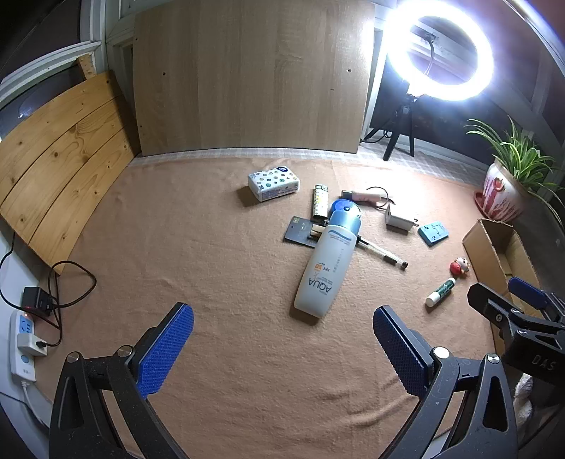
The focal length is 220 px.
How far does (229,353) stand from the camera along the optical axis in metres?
0.207

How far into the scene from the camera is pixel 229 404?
6.72 inches

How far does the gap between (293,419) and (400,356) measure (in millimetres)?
165

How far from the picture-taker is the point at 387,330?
8.8 centimetres

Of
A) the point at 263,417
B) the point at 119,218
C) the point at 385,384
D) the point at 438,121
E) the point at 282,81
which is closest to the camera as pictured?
the point at 263,417

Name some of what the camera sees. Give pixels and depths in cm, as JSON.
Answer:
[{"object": "lighter", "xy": [319, 203], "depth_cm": 34.6}, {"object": "white AQUA bottle", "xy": [326, 268], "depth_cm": 24.9}, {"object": "wood board", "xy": [247, 77], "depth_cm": 36.5}, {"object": "tissue pack", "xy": [273, 184], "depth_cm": 34.2}, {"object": "tan cloth", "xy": [219, 254], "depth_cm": 28.5}]

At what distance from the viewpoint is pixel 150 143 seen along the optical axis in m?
0.436

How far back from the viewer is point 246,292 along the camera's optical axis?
0.834 feet

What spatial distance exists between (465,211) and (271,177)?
475mm

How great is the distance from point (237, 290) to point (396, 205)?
32.3 centimetres

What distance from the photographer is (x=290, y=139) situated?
469 millimetres

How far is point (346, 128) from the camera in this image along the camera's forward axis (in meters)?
0.451

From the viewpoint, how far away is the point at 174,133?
1.413ft

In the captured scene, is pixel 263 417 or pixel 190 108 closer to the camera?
pixel 263 417

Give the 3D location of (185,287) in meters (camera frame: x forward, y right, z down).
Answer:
(0.251, -0.125, 0.059)

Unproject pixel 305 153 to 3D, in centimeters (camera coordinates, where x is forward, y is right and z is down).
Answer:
(47.2, 5.0, -20.2)

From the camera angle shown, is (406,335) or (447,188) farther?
(447,188)

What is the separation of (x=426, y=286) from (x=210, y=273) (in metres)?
0.308
